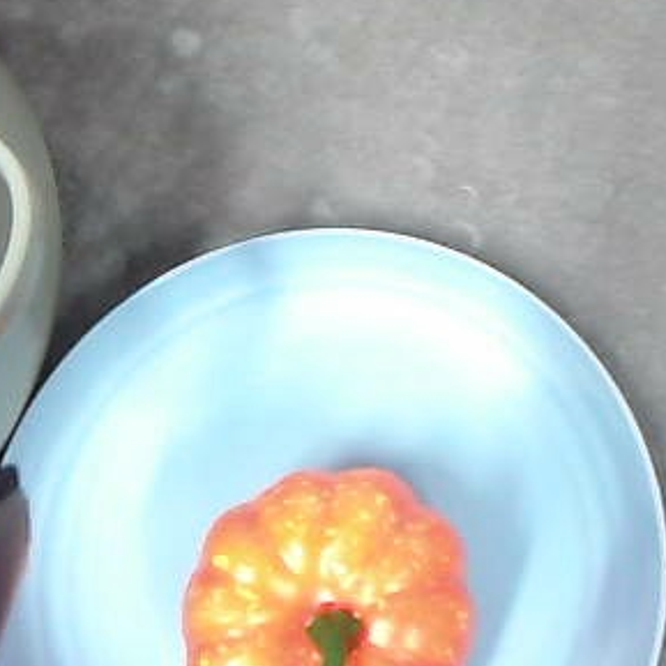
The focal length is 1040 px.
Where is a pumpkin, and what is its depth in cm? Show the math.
Position in the image: (330, 614)
Opposite edges: (185, 625), (473, 611)
Size in pixels = sqrt((473 - 185)**2 + (625 - 611)**2) = 288 px
Physical size ~ 7.5 cm
Distance from the camera = focal length * physical size / size in pixels = 1040 * 7.5 / 288 = 27.1 cm
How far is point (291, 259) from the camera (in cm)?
33.9
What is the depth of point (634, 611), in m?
0.302
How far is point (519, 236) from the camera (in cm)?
36.1
